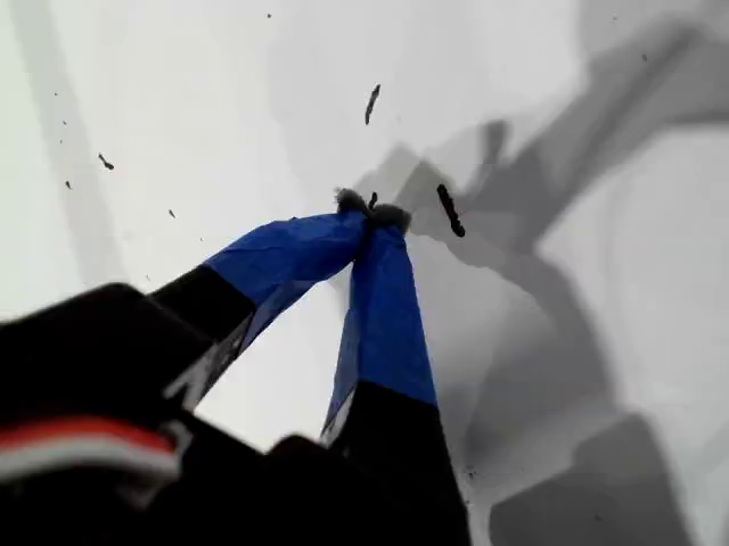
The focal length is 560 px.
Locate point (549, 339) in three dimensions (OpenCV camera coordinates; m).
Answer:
(0.055, 0.020, 0.165)

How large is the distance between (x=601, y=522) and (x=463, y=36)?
0.149 metres

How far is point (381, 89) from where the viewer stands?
0.564ft

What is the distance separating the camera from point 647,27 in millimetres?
128

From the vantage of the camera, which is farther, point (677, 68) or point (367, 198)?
point (367, 198)

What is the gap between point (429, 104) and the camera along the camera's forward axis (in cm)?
16.4

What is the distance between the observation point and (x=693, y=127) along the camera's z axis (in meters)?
0.129

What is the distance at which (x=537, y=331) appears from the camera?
0.166 meters

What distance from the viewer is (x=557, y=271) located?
0.516ft

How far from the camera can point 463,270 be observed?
17.4 centimetres

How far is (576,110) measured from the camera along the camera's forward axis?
0.142 m

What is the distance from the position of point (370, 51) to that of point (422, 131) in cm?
2.9

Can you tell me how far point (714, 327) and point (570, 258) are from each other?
38 millimetres

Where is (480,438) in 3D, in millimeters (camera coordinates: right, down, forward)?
(40, 56, 189)

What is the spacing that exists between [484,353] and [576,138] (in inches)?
2.80

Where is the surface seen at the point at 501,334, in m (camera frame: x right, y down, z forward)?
(0.044, 0.019, 0.173)

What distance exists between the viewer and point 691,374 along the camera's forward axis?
145 mm

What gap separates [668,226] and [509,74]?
0.184 feet

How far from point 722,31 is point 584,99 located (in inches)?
1.21

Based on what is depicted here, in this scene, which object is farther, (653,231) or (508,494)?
(508,494)
